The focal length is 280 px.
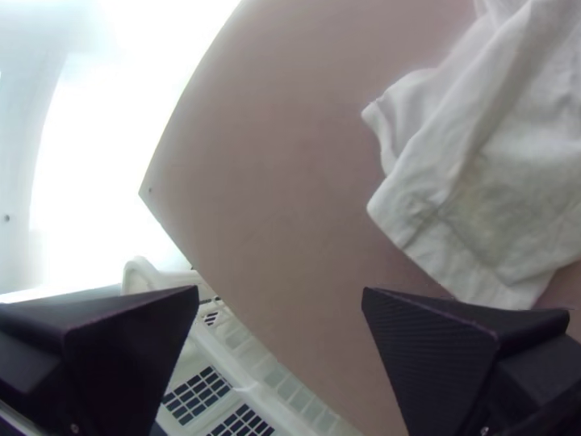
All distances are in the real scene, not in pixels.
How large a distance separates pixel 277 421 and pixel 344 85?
0.313m

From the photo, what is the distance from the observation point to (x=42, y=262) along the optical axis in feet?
1.320

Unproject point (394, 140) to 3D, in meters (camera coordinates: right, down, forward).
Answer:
(0.079, -0.059, 0.197)

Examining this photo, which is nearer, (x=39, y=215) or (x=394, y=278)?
(x=394, y=278)

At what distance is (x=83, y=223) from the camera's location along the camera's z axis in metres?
0.453

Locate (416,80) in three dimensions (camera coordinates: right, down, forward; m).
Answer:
(0.101, -0.109, 0.185)

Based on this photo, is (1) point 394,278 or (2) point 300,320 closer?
(1) point 394,278

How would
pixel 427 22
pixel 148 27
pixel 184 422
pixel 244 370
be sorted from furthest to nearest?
pixel 184 422 → pixel 148 27 → pixel 244 370 → pixel 427 22

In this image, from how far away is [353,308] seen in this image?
0.220m

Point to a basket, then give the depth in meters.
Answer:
(247, 375), 0.241 meters

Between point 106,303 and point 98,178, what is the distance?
495 mm

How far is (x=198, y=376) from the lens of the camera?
551mm

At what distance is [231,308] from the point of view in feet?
0.925

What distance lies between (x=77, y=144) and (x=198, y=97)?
25.9cm

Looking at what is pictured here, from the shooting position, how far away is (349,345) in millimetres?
222

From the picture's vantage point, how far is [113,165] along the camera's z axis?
17.36 inches

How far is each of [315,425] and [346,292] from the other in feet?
0.478

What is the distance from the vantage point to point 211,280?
0.294m
